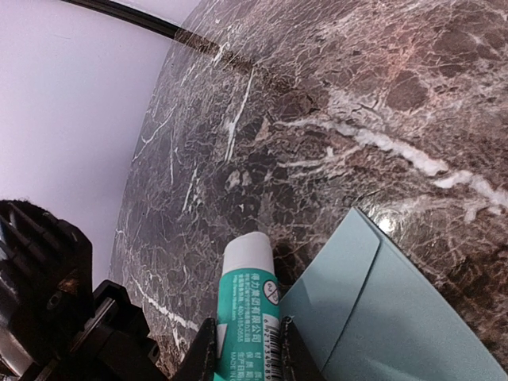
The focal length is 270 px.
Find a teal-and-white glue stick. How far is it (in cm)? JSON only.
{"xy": [250, 286], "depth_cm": 9.1}
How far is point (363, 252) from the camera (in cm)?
8.3
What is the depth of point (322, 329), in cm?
8.6
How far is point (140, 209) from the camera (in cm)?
37.6
